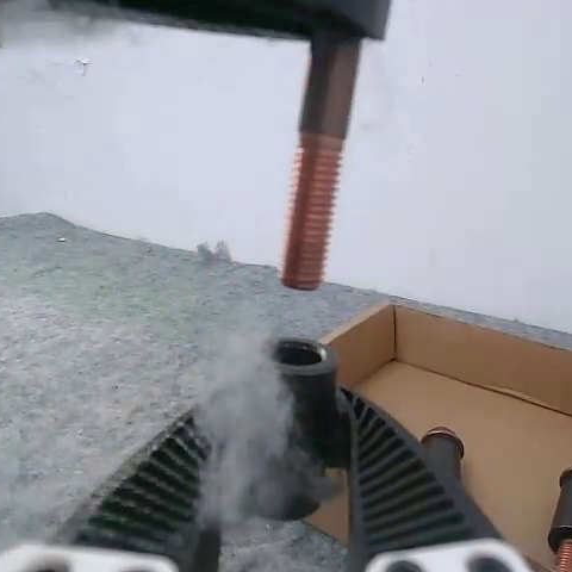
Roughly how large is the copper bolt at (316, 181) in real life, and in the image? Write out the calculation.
Physical size ≈ 4.7 cm
Edges: (302, 288), (337, 34)
Size in pixels = √((337 - 302)² + (288 - 34)²) = 256 px
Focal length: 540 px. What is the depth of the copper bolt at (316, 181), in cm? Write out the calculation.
Distance from the camera = focal length · physical size / size in pixels = 540 · 4.7 / 256 = 9.9 cm
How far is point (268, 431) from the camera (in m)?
0.100
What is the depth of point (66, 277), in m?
0.472
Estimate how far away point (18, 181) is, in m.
0.642
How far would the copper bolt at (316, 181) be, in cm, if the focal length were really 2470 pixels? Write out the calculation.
Distance from the camera = focal length · physical size / size in pixels = 2470 · 4.7 / 256 = 45.3 cm
